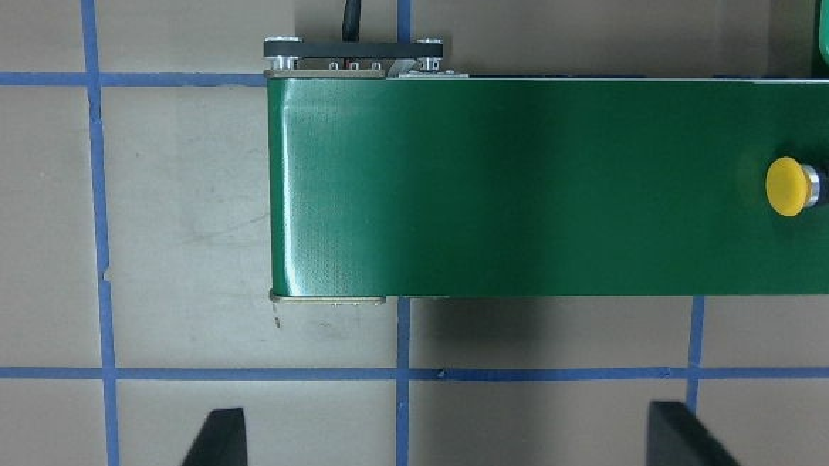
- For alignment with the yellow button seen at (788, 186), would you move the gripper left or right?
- right
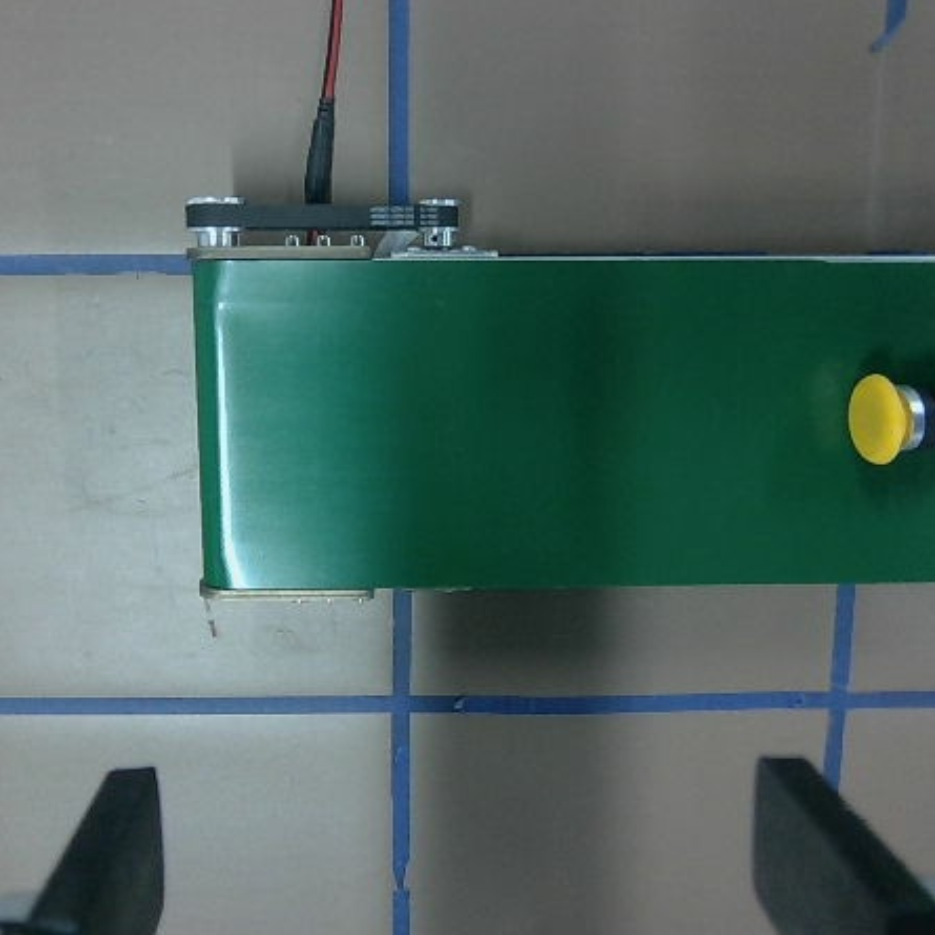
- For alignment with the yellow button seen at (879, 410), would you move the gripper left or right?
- right
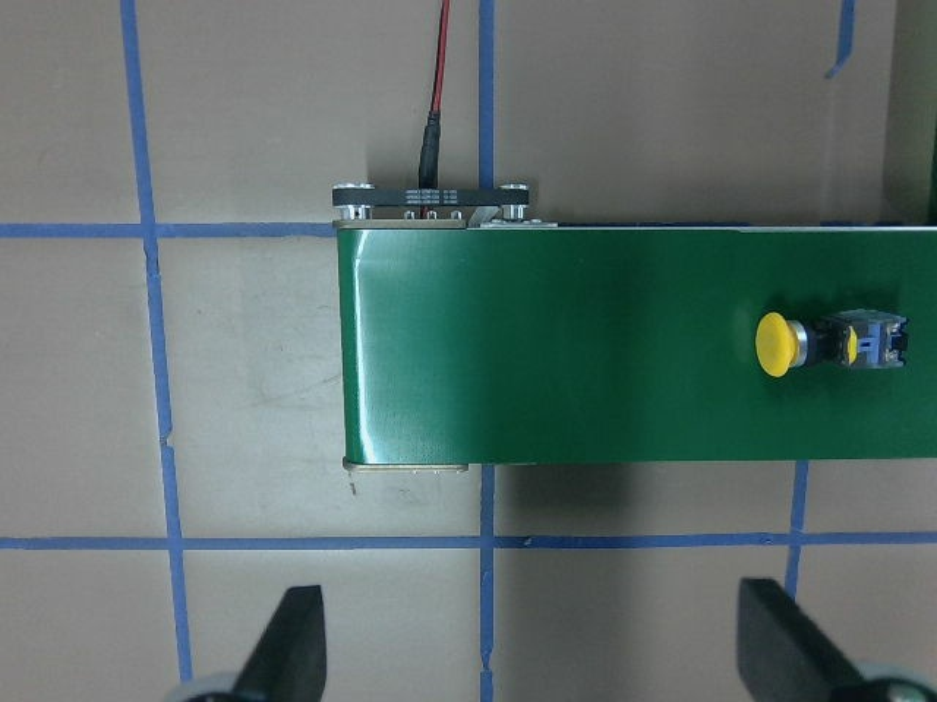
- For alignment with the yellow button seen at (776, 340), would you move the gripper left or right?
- right
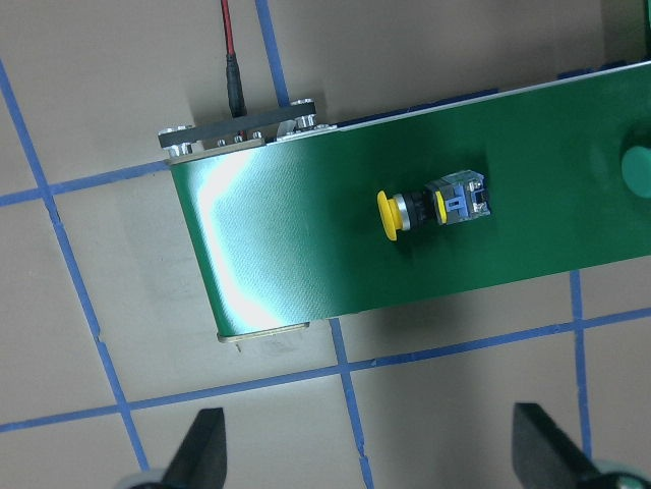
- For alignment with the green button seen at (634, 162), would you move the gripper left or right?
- right
